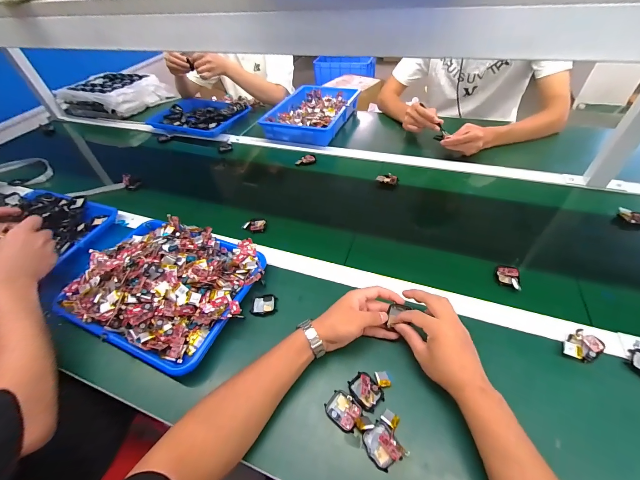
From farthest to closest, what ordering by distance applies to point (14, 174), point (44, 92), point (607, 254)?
point (44, 92), point (14, 174), point (607, 254)

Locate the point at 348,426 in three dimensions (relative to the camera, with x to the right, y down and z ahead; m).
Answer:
(0.037, 0.243, 0.371)

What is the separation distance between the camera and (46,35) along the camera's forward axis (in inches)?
16.68

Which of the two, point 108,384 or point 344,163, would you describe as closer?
point 108,384

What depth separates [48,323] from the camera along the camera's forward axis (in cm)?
44.4

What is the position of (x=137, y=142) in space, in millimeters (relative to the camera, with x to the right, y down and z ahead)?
(-748, -401, 1165)

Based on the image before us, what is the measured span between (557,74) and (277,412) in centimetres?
105.6

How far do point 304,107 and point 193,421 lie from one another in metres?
0.929

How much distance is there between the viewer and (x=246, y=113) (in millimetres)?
1012

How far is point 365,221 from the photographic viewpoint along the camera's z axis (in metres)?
1.360

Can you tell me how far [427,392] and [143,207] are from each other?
794 mm

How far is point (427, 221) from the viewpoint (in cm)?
127.5

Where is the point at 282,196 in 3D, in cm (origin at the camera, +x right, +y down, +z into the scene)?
(-20.2, -23.4, 153.2)

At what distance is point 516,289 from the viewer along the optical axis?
49.1 cm

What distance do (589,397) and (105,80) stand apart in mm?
1679

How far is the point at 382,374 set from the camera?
1.352ft

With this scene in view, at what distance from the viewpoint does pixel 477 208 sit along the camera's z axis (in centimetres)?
116.8

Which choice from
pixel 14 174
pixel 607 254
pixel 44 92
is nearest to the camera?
pixel 607 254

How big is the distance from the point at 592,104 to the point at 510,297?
7.758 ft

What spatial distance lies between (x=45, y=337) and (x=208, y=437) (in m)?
0.323

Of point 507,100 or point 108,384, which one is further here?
point 507,100

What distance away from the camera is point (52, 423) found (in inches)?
15.78

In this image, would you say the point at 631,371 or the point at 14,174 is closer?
the point at 631,371
